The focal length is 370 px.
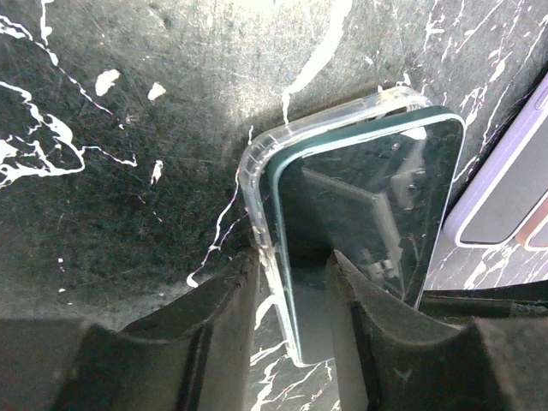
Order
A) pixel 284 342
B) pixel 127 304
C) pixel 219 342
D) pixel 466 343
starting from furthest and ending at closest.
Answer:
pixel 284 342 → pixel 127 304 → pixel 219 342 → pixel 466 343

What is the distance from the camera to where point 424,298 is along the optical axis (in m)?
0.196

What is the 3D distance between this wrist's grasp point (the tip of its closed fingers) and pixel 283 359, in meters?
0.095

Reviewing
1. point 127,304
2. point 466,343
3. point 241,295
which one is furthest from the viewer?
point 127,304

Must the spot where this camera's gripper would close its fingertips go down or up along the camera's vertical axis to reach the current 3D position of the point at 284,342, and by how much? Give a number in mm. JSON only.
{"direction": "down", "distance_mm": 56}

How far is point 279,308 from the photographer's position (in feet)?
0.566

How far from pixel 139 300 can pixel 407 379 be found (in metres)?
0.110

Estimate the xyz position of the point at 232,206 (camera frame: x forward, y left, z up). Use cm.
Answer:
(13.1, 1.4, 0.0)

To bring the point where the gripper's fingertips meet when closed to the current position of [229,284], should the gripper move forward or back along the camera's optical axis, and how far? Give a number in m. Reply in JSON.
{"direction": "back", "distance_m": 0.049}

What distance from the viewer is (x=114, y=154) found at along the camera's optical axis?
0.335ft

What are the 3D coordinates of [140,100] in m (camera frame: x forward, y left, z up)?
(0.097, 0.034, 0.027)

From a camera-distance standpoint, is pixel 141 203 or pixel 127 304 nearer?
pixel 141 203

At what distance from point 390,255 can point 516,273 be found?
0.254 m

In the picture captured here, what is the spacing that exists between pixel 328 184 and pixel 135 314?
8.6 centimetres

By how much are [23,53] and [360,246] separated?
0.395ft

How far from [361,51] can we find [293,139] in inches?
1.44

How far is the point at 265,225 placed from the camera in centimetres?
13.1

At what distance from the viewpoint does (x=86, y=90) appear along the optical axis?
3.56 inches

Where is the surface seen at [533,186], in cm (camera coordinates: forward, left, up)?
(21.1, -15.6, 1.2)

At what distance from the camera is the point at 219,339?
0.074 metres

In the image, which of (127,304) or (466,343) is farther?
(127,304)

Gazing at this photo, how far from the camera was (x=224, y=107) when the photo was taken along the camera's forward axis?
10.8cm

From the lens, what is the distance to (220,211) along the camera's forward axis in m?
0.130

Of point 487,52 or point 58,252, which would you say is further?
point 487,52

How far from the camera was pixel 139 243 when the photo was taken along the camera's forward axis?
0.122m

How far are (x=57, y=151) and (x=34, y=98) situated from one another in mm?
14

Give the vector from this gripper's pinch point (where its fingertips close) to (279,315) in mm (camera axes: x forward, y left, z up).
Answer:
(30, 4, -34)
